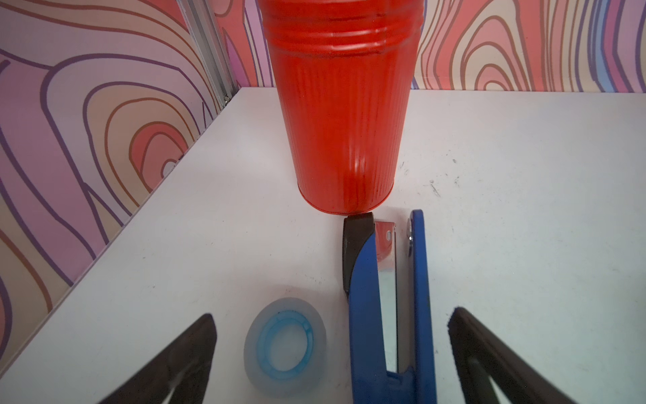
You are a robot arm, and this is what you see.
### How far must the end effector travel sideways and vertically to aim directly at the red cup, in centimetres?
1.0 cm right, 10.1 cm up

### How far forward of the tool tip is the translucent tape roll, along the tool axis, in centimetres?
3.4 cm

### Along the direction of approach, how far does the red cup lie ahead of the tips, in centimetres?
7.7 cm

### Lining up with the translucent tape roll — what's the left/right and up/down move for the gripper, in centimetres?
2.5 cm left, 5.8 cm down

